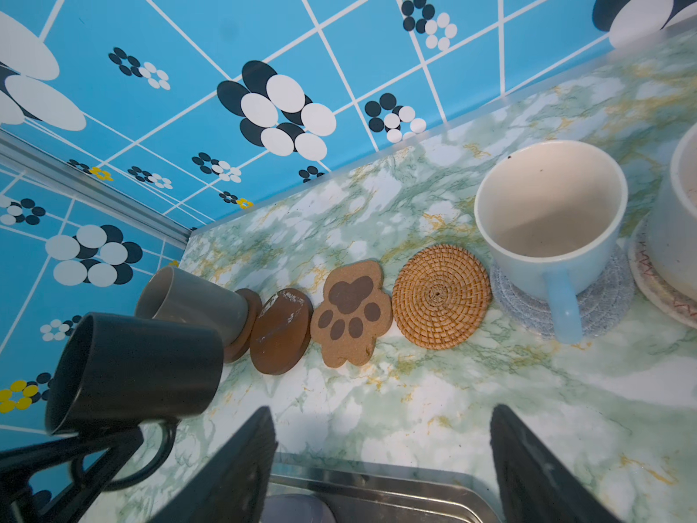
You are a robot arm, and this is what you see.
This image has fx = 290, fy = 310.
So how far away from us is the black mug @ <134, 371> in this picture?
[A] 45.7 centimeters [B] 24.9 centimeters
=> [B]
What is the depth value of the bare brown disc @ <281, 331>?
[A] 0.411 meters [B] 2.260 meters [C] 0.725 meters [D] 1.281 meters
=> [A]
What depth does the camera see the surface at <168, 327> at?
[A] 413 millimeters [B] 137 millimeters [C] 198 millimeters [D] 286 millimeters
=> [D]
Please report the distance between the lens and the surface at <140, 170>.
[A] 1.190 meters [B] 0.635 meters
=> [B]
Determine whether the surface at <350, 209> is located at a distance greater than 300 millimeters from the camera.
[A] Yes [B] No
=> [A]
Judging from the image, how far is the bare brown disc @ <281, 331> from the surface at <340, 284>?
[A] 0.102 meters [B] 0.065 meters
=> [A]
